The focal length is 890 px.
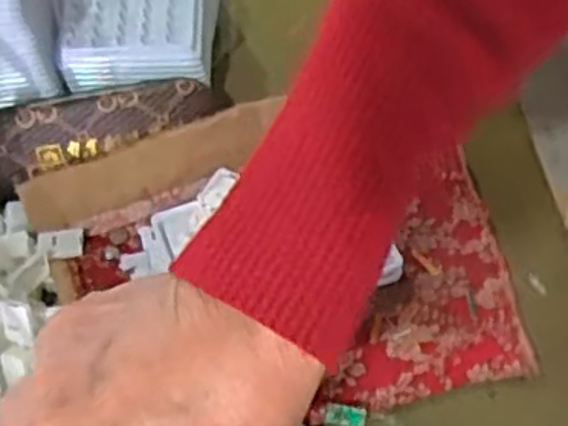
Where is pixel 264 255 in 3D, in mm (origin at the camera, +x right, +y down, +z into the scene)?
(-6, 13, 269)

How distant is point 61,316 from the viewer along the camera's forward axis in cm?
28.7

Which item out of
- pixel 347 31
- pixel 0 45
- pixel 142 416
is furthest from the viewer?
pixel 0 45

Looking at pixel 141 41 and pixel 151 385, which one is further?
pixel 141 41

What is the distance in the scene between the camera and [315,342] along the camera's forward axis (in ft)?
0.86

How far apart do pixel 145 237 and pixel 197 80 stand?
107 millimetres

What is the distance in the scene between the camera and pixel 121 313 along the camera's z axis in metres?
0.28

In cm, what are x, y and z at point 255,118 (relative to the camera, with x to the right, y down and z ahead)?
(-1.9, -6.2, 58.1)

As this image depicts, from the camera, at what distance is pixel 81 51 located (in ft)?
1.79

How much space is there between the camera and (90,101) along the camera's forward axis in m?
0.54

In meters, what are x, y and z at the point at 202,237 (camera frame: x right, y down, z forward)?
(-0.026, 0.008, 0.283)

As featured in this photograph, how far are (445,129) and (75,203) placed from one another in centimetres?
31.9

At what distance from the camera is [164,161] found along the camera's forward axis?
1.816 feet

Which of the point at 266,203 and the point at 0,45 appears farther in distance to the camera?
the point at 0,45

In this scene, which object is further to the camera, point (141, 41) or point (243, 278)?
point (141, 41)

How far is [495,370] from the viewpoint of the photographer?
1.677 ft

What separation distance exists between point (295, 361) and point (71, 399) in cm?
6.8

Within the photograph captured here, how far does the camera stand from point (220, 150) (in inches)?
22.33

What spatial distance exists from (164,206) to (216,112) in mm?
69

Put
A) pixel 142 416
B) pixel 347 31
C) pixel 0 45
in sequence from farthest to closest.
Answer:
pixel 0 45
pixel 347 31
pixel 142 416

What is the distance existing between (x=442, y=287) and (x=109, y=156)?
8.54 inches

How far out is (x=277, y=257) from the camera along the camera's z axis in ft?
0.88

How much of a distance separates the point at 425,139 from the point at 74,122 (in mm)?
307
